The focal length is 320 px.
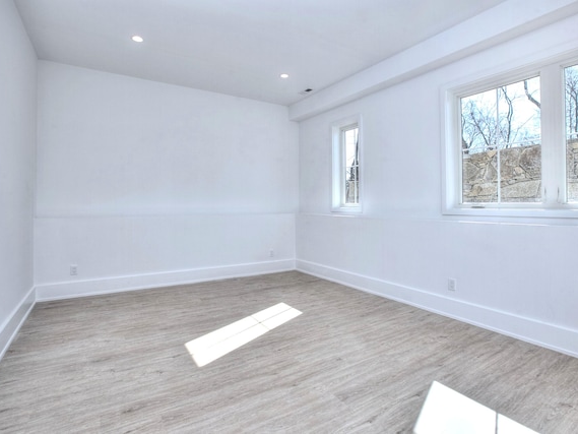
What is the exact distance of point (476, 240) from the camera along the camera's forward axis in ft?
9.56

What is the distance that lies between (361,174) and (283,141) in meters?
1.80

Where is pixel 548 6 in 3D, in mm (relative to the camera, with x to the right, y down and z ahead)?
(1928, -1564, 2354)

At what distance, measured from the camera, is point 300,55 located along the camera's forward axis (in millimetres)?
3670

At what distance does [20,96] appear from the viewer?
3.08 meters

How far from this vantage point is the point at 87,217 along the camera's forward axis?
4.07 meters

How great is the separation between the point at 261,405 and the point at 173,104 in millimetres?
4157

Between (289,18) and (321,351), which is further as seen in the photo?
(289,18)

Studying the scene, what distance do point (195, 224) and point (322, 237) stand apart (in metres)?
1.88

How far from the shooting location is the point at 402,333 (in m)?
2.73

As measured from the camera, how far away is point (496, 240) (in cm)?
277

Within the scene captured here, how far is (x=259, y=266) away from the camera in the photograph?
205 inches

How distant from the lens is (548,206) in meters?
2.60

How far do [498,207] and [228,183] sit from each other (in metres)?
3.63

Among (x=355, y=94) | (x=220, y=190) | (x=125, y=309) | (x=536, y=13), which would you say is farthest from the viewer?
(x=220, y=190)

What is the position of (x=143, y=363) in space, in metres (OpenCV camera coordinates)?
(-1.01, 1.02, 2.29)

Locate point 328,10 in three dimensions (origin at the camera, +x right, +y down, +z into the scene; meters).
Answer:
(0.35, -1.80, 2.82)

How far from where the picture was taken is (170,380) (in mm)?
2046

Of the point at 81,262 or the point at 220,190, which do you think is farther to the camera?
the point at 220,190

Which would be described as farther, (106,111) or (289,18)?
(106,111)

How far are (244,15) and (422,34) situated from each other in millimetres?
1725

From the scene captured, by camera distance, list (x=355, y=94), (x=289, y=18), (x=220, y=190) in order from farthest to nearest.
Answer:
1. (x=220, y=190)
2. (x=355, y=94)
3. (x=289, y=18)

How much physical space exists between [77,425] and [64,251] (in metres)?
2.84
